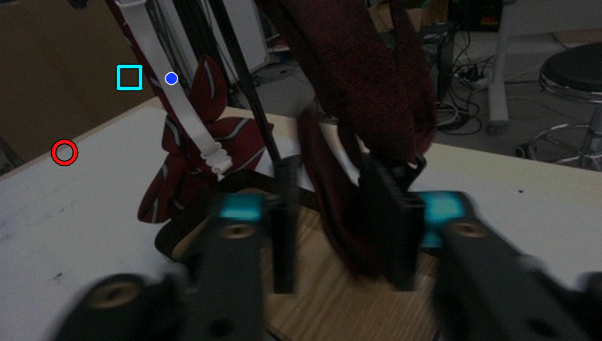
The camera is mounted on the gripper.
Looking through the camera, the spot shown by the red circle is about 48.9 cm away.
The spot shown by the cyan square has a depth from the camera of 178.3 cm.
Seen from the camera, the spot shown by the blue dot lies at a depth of 19.1 cm.
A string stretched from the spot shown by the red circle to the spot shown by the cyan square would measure 152.1 cm.
